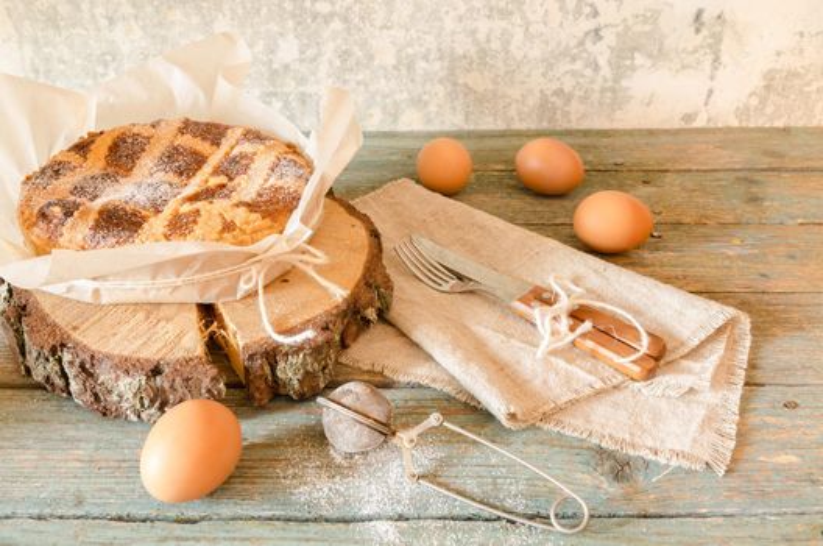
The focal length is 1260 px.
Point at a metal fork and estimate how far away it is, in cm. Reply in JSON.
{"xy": [466, 284], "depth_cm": 86.5}
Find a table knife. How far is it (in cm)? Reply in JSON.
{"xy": [530, 295], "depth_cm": 84.0}
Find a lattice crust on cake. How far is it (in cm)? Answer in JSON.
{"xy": [164, 187], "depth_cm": 84.2}
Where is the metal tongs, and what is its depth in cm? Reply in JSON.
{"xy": [416, 478], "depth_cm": 73.5}
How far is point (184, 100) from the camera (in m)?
0.953
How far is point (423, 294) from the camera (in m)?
0.864
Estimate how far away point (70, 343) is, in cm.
75.8
